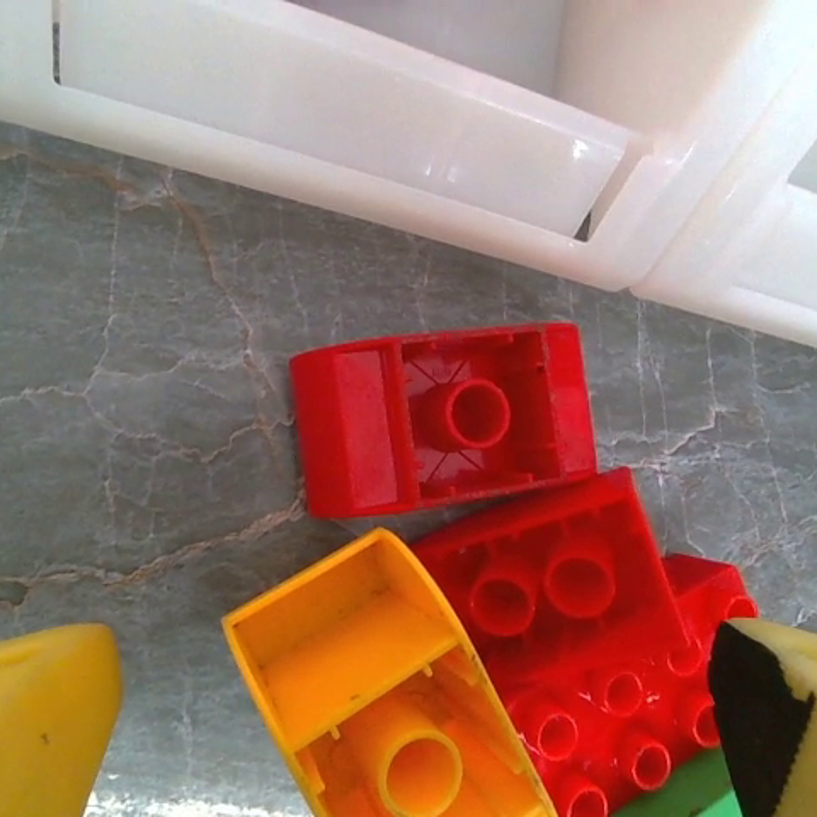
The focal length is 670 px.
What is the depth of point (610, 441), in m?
0.16
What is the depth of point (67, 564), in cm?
12.3
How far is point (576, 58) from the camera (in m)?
0.15
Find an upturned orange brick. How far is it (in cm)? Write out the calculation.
Position in the image: (373, 681)
Edges: (289, 765), (482, 664)
Size in the image = √((482 - 289)² + (765 - 664)²) = 218 px
True size ≈ 3.1 cm
Depth = focal length × true size / size in the image = 670 × 3.1 / 218 = 9.5 cm
